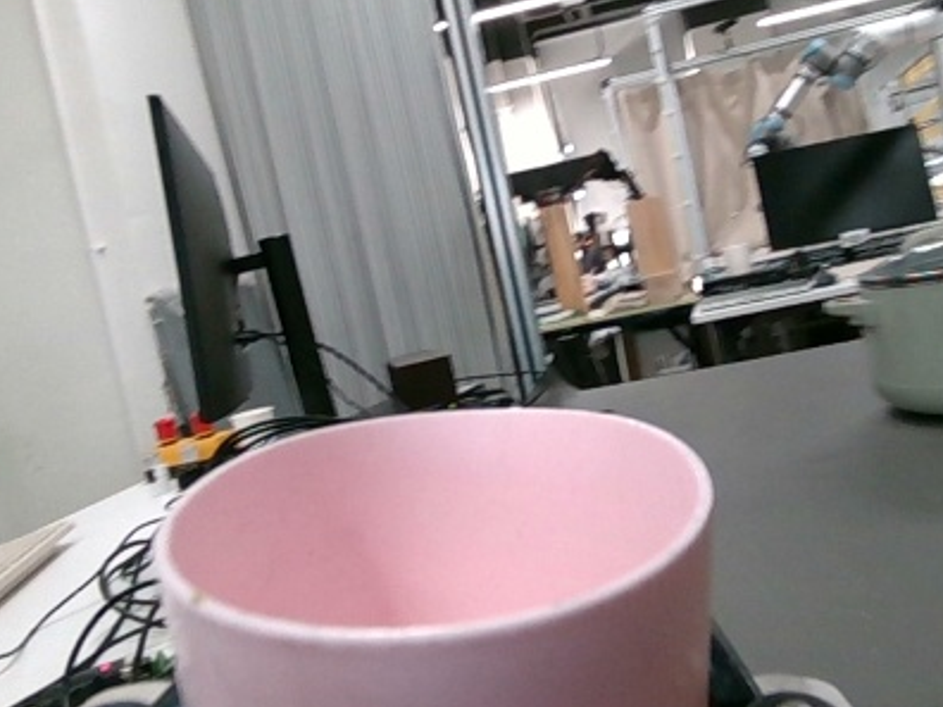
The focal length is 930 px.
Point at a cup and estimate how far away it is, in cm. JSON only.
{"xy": [439, 651], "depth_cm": 8.7}
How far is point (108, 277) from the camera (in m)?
2.339
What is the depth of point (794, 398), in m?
1.109
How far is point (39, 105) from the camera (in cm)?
232.5
